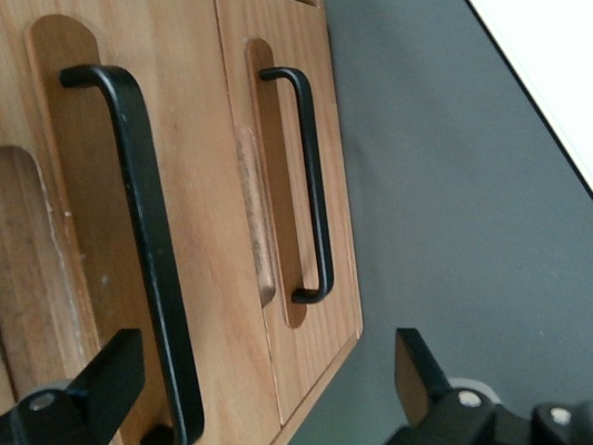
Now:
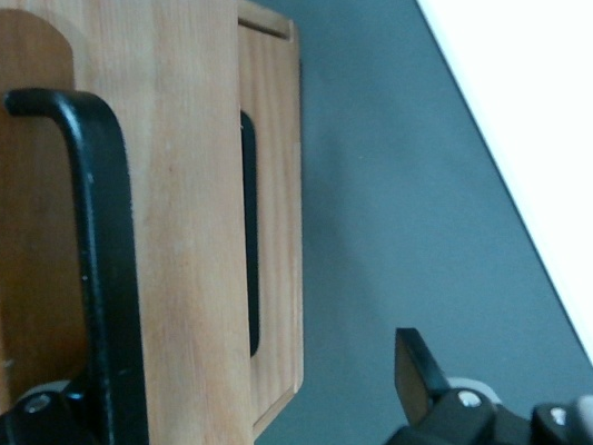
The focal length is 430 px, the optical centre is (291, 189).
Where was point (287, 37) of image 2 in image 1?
[315, 4]
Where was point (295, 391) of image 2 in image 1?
[357, 336]
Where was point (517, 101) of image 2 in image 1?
[542, 32]
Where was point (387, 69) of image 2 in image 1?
[414, 21]
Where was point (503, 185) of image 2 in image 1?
[536, 112]
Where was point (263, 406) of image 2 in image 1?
[334, 348]
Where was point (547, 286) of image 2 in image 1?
[588, 200]
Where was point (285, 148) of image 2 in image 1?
[325, 108]
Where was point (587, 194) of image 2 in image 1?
out of view
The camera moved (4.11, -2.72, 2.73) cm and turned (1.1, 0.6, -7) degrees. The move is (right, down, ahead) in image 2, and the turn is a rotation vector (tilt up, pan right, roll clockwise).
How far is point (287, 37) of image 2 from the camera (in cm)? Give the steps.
In image 1: (315, 4)
Lens distortion: small
With the camera's turn undone = (315, 4) rotated by (-1.1, -0.6, 7) degrees = (332, 18)
Parallax in x = 332 - 287 = 45 px
Pixels from centre = 332 - 291 = 41 px
Depth = (focal length × move right - pixels from centre × move ahead) / parallax = (430 × 4.11 - 41 × 2.73) / 45 = (1767.3 - 111.93) / 45 = 1655.37 / 45 = 36.8 cm
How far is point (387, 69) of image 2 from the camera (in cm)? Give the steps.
In image 1: (414, 21)
Lens distortion: small
With the camera's turn undone = (414, 21) rotated by (-1.1, -0.6, 7) degrees = (427, 47)
Parallax in x = 427 - 387 = 40 px
Pixels from centre = 427 - 291 = 136 px
Depth = (focal length × move right - pixels from centre × move ahead) / parallax = (430 × 4.11 - 136 × 2.73) / 40 = (1767.3 - 371.28) / 40 = 1396.02 / 40 = 34.9 cm
